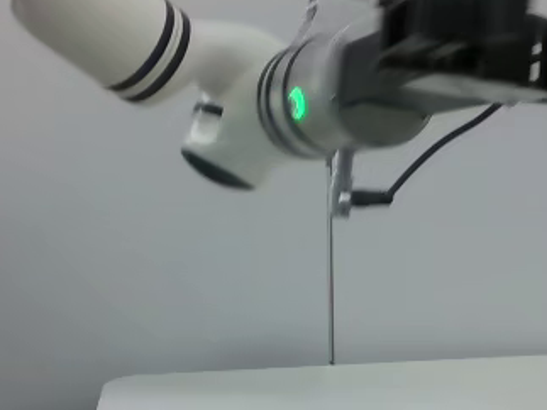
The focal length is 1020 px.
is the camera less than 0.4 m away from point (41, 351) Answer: no
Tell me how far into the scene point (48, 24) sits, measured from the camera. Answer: approx. 0.52 m
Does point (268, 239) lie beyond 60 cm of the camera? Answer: yes
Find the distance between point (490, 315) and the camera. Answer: approx. 0.90 m
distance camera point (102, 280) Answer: approx. 0.88 m
